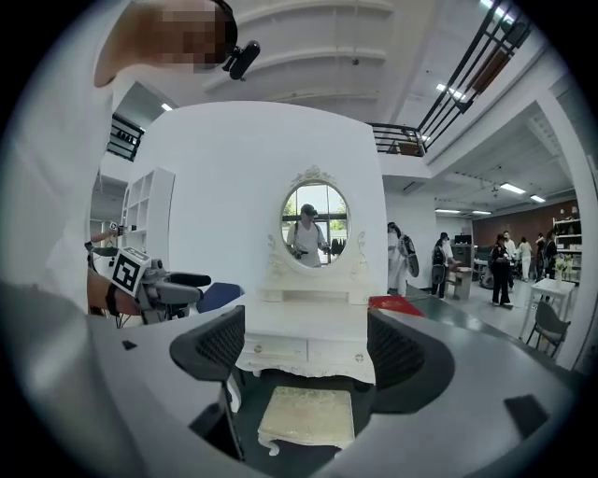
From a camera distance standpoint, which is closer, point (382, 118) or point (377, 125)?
point (377, 125)

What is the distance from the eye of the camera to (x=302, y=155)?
3.049ft

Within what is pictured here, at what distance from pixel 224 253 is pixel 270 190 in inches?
23.19

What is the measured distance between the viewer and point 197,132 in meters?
1.133

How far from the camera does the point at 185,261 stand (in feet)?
3.539

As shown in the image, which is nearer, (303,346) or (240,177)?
(303,346)

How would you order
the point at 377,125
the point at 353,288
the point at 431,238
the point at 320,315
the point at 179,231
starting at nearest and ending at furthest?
the point at 320,315 < the point at 353,288 < the point at 179,231 < the point at 377,125 < the point at 431,238

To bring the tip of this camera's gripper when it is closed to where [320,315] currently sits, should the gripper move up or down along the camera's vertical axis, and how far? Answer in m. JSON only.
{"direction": "down", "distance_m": 0.311}

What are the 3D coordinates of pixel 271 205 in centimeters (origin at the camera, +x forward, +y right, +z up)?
(94.2, -20.8, 22.9)

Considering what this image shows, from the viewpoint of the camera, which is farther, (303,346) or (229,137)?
(229,137)

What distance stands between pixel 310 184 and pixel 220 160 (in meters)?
0.856

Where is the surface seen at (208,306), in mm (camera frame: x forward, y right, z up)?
(886, -697, -509)

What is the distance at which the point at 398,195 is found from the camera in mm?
3627

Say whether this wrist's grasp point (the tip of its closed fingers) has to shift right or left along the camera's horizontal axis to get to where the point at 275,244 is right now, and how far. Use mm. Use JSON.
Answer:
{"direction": "left", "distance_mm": 169}

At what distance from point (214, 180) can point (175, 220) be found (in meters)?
0.609

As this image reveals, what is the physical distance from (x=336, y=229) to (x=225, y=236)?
32.34 inches

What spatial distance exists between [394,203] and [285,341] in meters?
4.476

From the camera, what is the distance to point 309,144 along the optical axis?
93.0 cm

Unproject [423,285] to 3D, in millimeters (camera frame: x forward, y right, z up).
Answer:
(3355, 3693, -1398)

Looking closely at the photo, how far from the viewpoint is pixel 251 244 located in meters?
0.962

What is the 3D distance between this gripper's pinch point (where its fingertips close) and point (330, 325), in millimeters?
534

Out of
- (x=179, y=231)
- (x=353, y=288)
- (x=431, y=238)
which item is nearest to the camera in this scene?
(x=353, y=288)

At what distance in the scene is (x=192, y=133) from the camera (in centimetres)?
114.6

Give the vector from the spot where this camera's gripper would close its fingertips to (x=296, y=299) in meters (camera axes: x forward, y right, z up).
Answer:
(0.724, -0.024, -0.320)

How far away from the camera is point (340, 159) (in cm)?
89.1

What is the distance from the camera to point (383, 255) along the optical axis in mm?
815

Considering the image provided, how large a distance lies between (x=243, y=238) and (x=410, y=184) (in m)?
4.141
